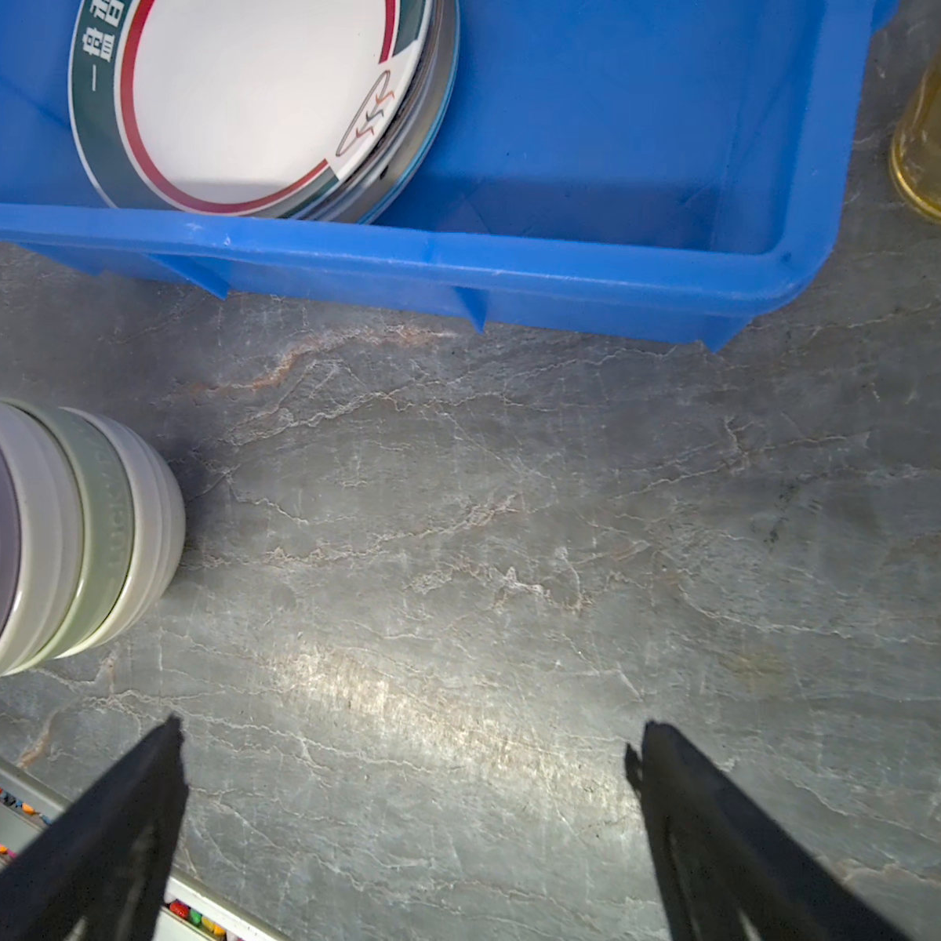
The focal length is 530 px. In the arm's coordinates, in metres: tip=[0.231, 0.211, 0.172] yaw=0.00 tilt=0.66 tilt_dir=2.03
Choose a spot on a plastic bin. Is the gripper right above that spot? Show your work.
Plastic bin: pixel (619, 198)
Going straight down, the gripper lands at: (519, 609)
Gap right in the image: about 0.051 m
Gap up in the image: about 0.175 m
Image right, in the arm's axes = (cos(yaw), sin(yaw)) = (cos(0.00), sin(0.00)) = (1.000, 0.000)
Image up, in the arm's axes = (-sin(yaw), cos(yaw)) = (0.000, 1.000)
Move = gap right * image right + gap up * image up = 0.051 * (1.000, 0.000) + 0.175 * (0.000, 1.000) = (0.051, 0.175) m
Target = tip + move = (0.231, 0.211) + (0.051, 0.175) = (0.282, 0.386) m
Length of the move = sqrt(0.051^2 + 0.175^2) = 0.182 m
Lined up (within 0.02 m)? 0.182 >= 0.02, so no
